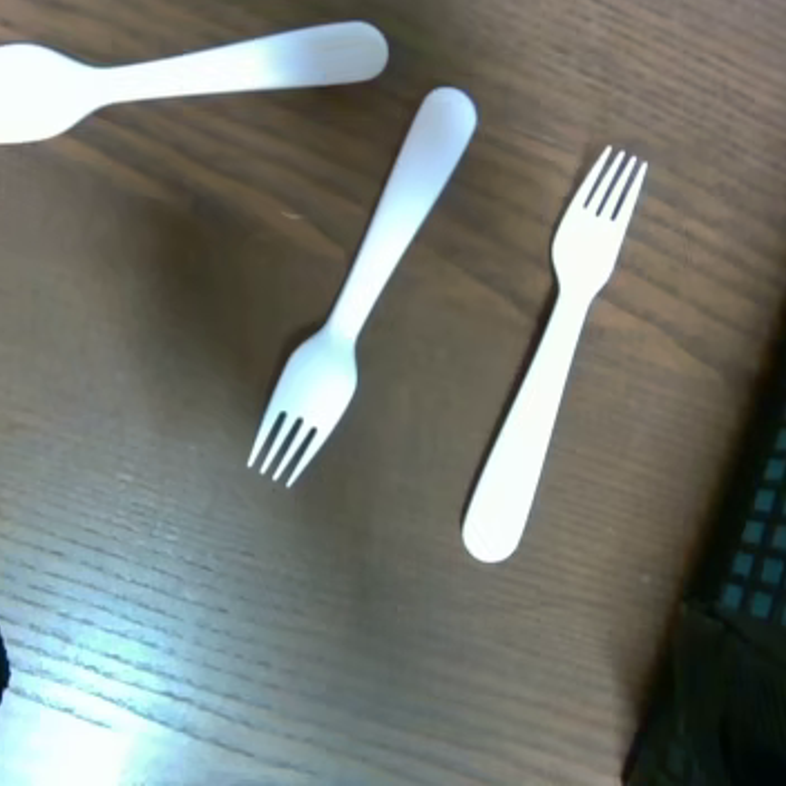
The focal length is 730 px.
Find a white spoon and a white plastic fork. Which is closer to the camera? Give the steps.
White spoon: at (21, 92), depth: about 24.8 cm
White plastic fork: at (606, 197), depth: about 28.5 cm
Comparison: 24.8 < 28.5
Closer to the camera: white spoon
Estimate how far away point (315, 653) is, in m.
0.260
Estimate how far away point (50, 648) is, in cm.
24.5
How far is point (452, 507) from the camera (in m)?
0.271
